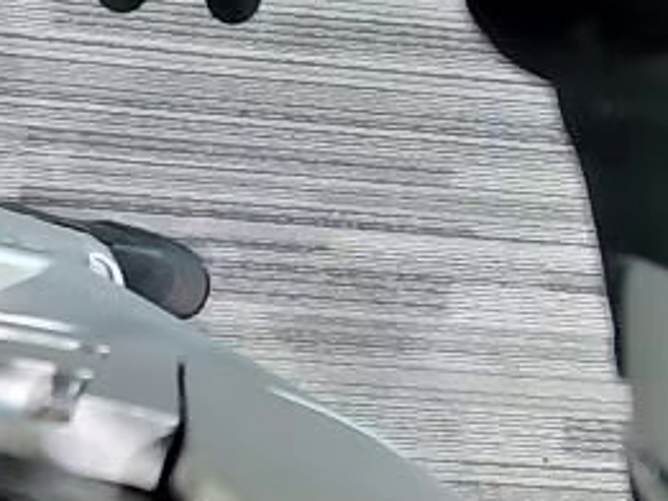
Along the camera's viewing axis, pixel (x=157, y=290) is 55.9 centimeters out.
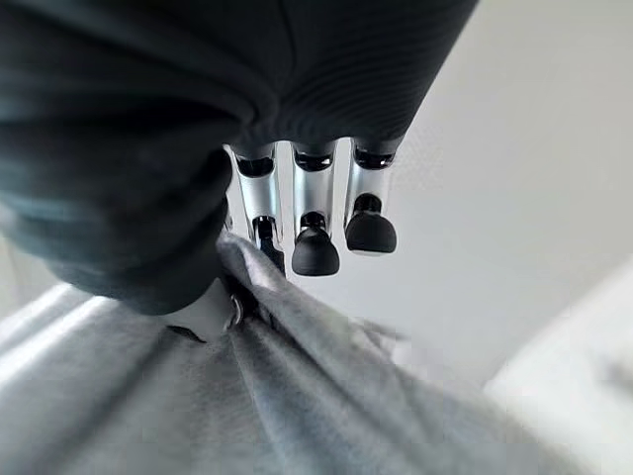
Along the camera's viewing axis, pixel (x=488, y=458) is 9.6 centimeters out.
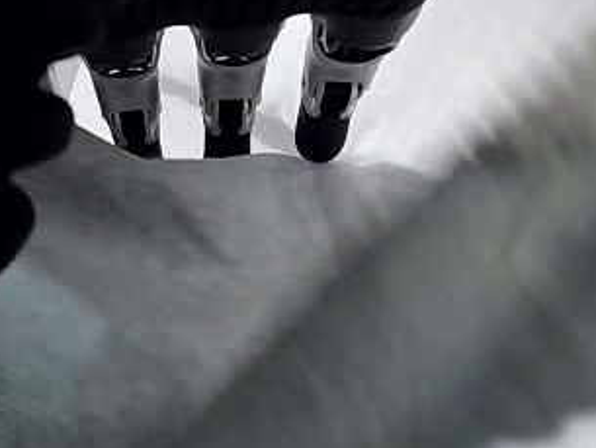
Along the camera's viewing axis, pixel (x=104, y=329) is 9.0 centimeters out.
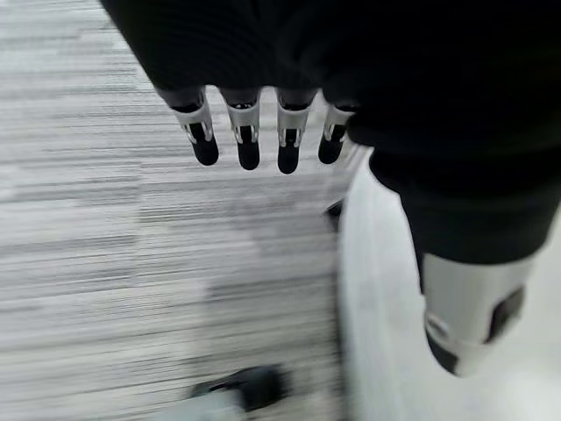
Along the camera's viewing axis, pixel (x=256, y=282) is 50.7 centimeters out.
